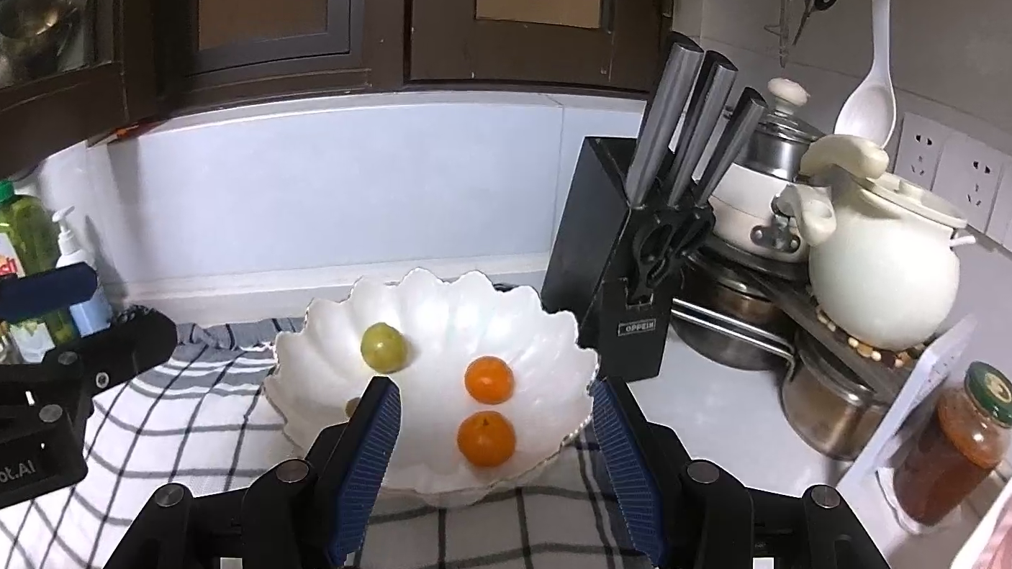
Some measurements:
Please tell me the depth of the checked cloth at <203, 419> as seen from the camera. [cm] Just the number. 34
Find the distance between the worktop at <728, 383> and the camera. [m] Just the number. 0.43
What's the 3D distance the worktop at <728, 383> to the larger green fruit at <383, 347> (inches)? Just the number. 15
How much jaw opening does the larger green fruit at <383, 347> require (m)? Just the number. 0.05
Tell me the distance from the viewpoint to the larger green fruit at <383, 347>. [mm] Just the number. 406
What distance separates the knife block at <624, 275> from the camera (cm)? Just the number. 39
